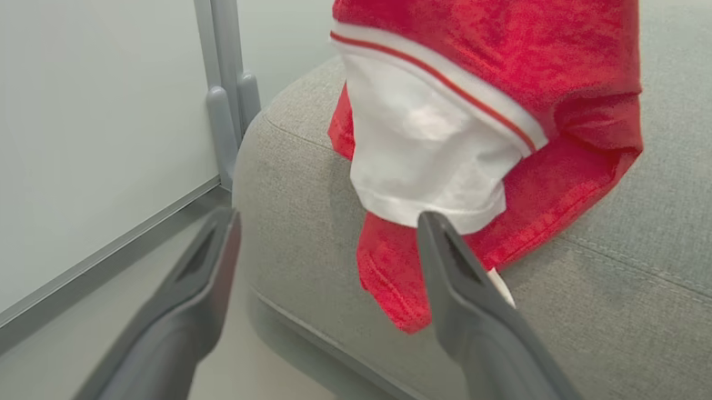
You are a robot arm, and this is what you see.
**Question:** Quick sanity check: the garment located at (506, 5) more than 440 mm out from the camera? Yes or no?
**Answer:** No.

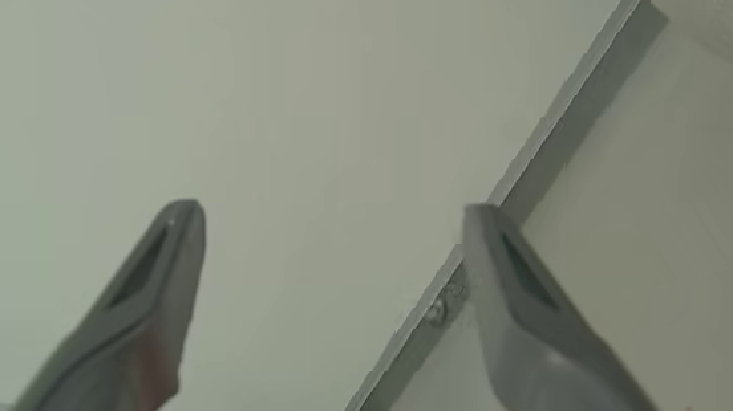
**Question:** Quick sanity check: pixel (709, 291) more than 300 mm out from the camera? Yes or no?
**Answer:** Yes.

